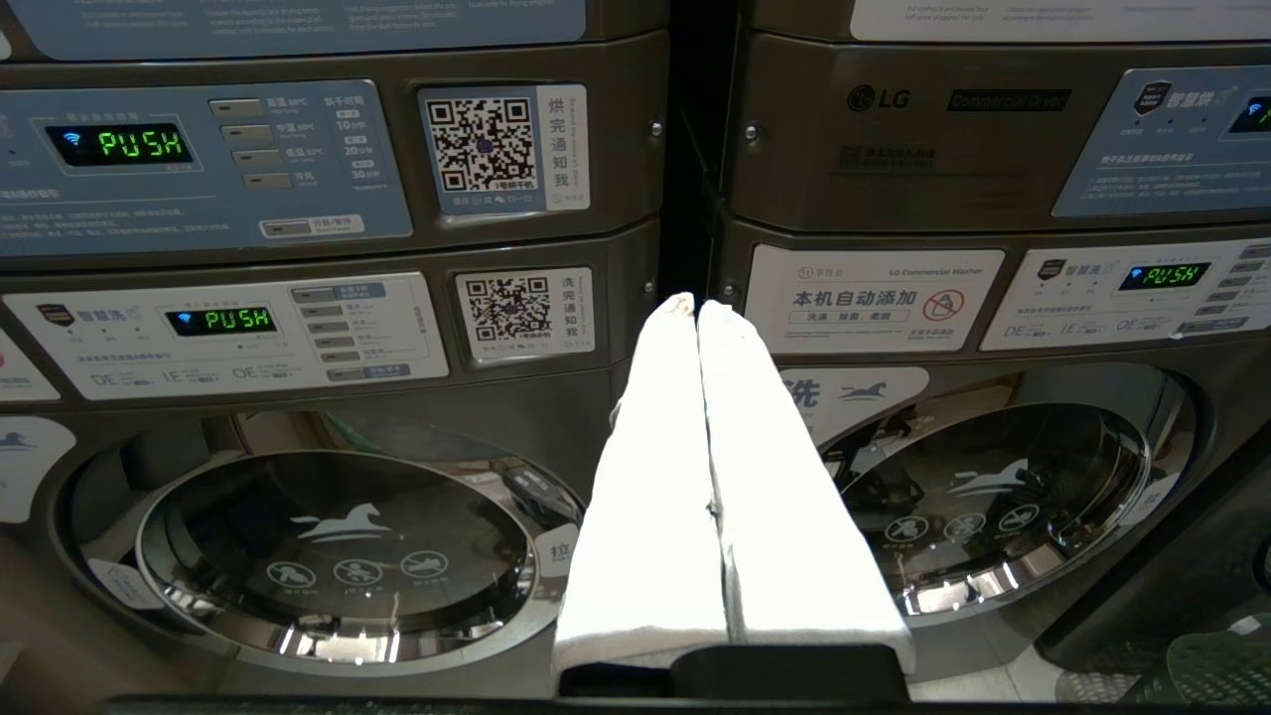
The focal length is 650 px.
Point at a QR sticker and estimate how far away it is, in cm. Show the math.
Pixel: (483, 127)
Edges: (434, 146), (535, 142)
Span in the image = sqrt((535 - 434)**2 + (146 - 142)**2) = 101 px
True span ~ 6.3 cm
Distance = focal length * true span / span in the image = 650 * 6.3 / 101 = 40.5 cm
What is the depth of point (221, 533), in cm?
71.9
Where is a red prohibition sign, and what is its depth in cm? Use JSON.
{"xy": [946, 304], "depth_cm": 53.6}
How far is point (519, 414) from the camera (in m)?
0.598
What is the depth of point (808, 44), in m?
0.391
